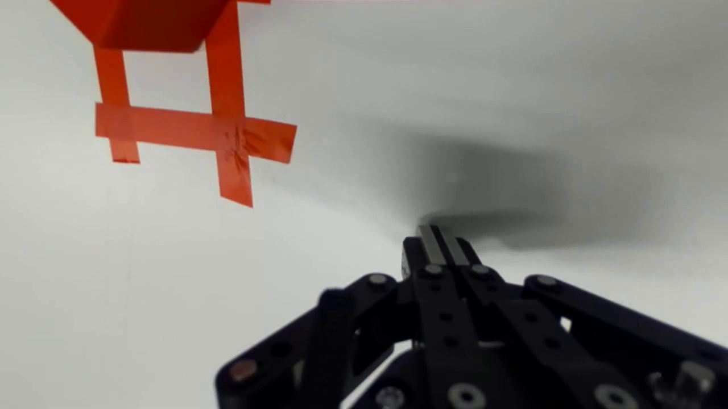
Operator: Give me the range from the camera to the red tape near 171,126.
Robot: Looks like 195 mm.
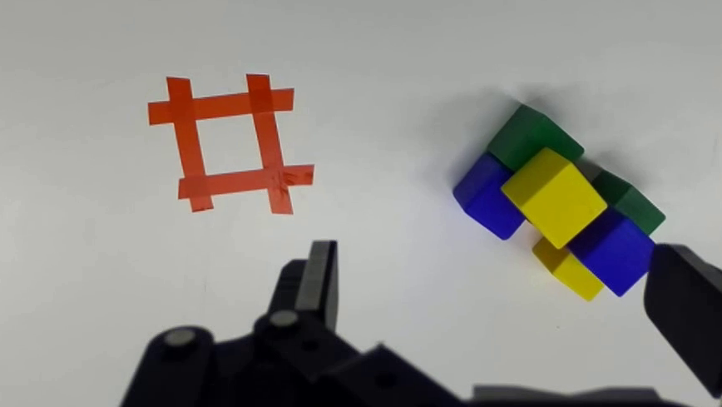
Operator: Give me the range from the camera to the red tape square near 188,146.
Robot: Looks like 484 mm.
